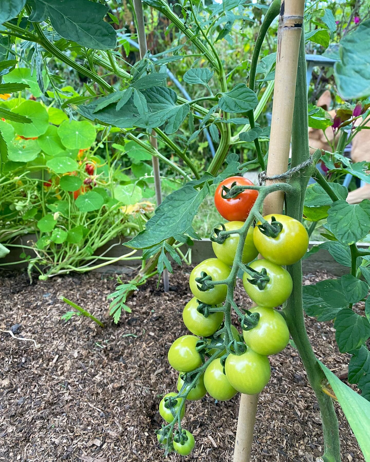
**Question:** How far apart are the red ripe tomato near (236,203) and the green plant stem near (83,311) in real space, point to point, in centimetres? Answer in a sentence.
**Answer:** Between the red ripe tomato near (236,203) and the green plant stem near (83,311), the distance is 40.3 centimetres.

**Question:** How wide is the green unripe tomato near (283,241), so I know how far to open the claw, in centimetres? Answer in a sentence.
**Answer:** The width across the green unripe tomato near (283,241) works out to 3.1 centimetres.

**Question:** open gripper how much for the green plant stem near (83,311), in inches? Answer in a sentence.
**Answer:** The real-world width of the green plant stem near (83,311) is close to 0.3 inches.

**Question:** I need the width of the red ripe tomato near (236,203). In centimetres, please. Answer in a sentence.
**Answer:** The true width of the red ripe tomato near (236,203) is 3.1 centimetres.

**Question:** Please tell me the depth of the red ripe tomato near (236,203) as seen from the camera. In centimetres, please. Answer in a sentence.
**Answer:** Measured from the camera, the red ripe tomato near (236,203) is 27.0 centimetres away.

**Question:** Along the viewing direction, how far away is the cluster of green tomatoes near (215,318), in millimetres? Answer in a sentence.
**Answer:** From where the picture was taken, the cluster of green tomatoes near (215,318) is about 267 millimetres away.

